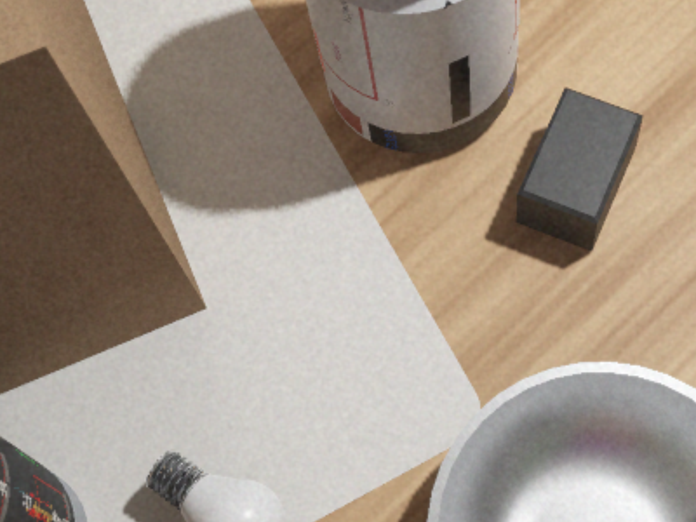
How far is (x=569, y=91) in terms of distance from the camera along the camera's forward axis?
43.6 centimetres

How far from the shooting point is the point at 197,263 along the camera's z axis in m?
0.46

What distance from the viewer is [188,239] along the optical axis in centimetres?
45.9

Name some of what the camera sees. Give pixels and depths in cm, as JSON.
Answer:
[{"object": "bulb", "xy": [221, 512], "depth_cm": 39.9}]

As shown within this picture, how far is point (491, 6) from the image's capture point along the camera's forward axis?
0.39 meters
